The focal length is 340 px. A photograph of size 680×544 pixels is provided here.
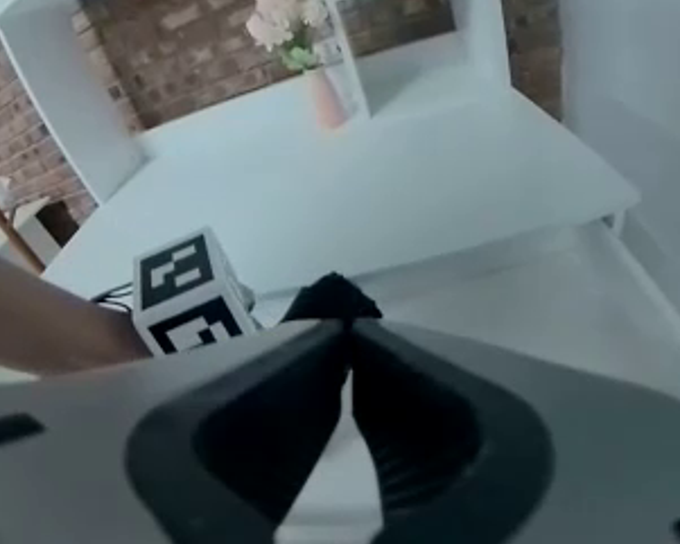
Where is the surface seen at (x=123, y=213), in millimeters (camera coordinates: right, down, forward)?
(-490, -105, 697)

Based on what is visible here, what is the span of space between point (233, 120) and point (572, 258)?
82.0 centimetres

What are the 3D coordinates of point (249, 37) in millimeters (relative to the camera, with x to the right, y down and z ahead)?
(-246, -594, 725)

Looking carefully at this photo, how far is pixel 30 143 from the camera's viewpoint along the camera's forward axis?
96.5cm

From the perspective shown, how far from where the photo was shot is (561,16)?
0.657 meters

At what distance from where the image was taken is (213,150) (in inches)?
30.80

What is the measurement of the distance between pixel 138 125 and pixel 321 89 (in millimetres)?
692

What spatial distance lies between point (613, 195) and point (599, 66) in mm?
615

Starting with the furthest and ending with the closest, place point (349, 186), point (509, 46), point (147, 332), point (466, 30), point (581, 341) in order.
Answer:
point (509, 46) > point (466, 30) > point (349, 186) > point (581, 341) > point (147, 332)

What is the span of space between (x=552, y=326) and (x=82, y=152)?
3.290ft

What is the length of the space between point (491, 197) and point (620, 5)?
0.613 meters

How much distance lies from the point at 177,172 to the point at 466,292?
0.686 meters

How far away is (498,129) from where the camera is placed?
473 millimetres

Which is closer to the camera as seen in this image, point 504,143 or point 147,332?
point 147,332

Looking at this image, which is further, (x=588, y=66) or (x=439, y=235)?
(x=588, y=66)

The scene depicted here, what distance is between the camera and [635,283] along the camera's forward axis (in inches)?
12.51

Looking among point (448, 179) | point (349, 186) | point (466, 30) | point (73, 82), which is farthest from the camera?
point (73, 82)

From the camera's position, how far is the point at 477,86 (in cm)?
57.9

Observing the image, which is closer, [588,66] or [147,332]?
[147,332]

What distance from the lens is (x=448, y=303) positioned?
18.27 inches

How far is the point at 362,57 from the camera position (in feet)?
2.502

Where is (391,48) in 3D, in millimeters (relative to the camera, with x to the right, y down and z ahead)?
(139, -569, 745)

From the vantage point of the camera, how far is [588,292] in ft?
1.268
